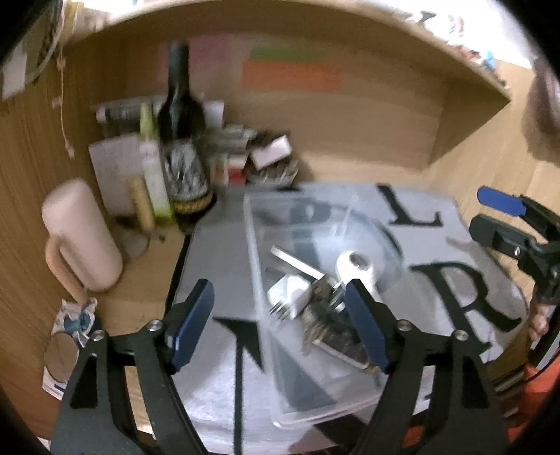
1. What depth does the camera see the spot at (x=124, y=293) at, in centimeters? Format: JSON
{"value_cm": 23.6}
2. Give a pixel on the dark wine bottle, and its distance along the optical axis in centimeters. Format: JSON
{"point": [182, 140], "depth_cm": 24.0}
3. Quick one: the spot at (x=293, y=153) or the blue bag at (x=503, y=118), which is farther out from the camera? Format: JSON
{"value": null}
4. Who's closer to the camera, the spot at (x=372, y=212) or the grey mat at (x=217, y=266)? Format: JSON
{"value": "grey mat at (x=217, y=266)"}
